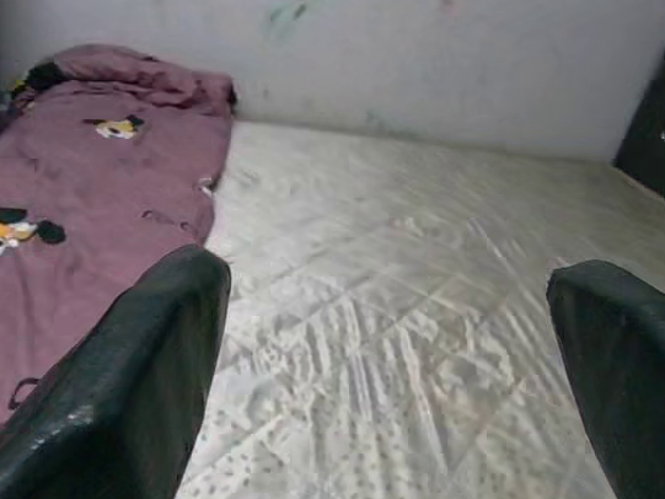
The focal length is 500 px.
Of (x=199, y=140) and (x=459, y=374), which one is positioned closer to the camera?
(x=459, y=374)

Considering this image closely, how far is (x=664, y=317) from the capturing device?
2.78 inches

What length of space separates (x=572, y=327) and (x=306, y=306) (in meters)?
0.674

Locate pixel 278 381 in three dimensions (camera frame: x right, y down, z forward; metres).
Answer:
(-0.066, 0.163, 0.622)

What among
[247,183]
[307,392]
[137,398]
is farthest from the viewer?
[247,183]

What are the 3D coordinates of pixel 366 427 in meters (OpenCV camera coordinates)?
(0.040, 0.207, 0.582)

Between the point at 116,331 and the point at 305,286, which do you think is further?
the point at 305,286

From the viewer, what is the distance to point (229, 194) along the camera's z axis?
3.392ft

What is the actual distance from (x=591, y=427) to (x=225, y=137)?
124.0 cm

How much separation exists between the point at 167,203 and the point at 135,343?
884mm

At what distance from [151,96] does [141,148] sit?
0.879 feet

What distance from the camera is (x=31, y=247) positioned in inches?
29.26

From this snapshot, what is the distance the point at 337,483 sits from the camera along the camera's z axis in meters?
0.515

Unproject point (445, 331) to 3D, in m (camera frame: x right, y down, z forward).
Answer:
(0.172, 0.124, 0.757)

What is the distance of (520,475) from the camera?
55.4cm

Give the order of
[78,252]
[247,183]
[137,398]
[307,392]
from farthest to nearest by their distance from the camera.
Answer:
[247,183] > [78,252] > [307,392] > [137,398]

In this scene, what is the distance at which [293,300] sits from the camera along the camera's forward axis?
0.765m

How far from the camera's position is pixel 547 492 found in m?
0.540

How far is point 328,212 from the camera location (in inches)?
40.86

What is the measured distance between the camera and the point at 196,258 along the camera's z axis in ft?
0.296

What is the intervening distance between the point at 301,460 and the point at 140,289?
0.506 m

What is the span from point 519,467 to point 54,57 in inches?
53.33
